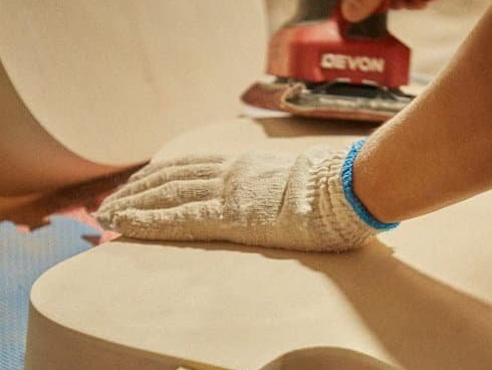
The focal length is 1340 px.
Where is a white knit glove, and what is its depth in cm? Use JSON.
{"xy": [247, 202], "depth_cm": 89.9}
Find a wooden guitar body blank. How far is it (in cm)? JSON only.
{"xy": [393, 343], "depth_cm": 80.6}
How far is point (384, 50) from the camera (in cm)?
125.6
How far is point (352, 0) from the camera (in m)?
1.210
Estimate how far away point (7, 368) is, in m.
0.929
